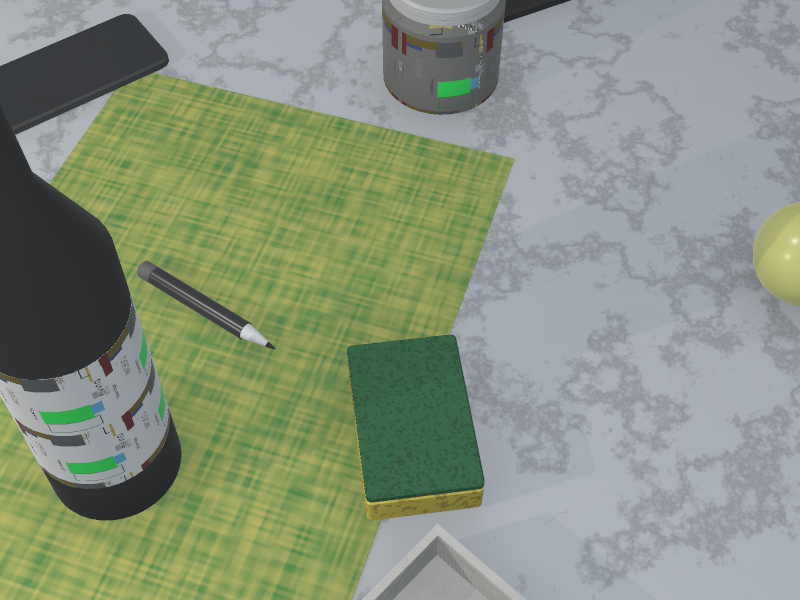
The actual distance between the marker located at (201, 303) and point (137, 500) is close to 0.139 meters.
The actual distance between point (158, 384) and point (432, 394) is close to 0.156 meters.
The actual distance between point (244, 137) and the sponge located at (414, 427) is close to 0.286 meters.
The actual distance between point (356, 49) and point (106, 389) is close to 0.421 meters.
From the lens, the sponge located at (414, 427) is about 0.626 meters away.
